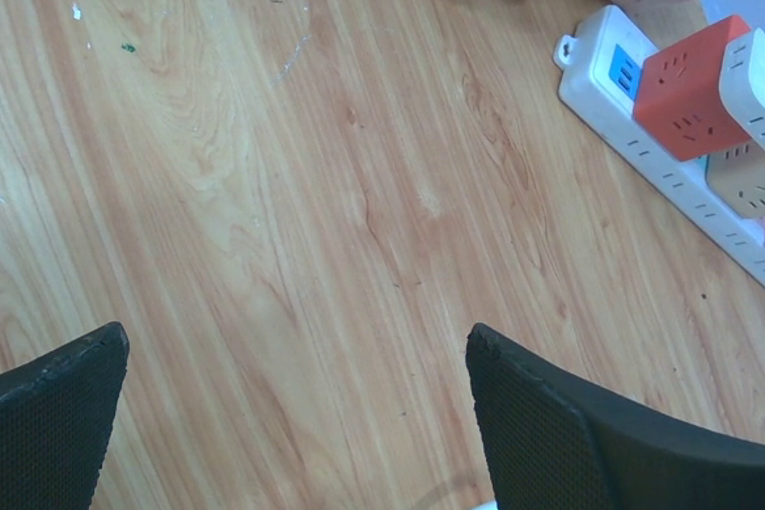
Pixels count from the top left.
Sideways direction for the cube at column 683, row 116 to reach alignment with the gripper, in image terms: left.
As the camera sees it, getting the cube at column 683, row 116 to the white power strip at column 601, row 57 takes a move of 0.05 m left, 0.04 m up and 0.02 m forward.
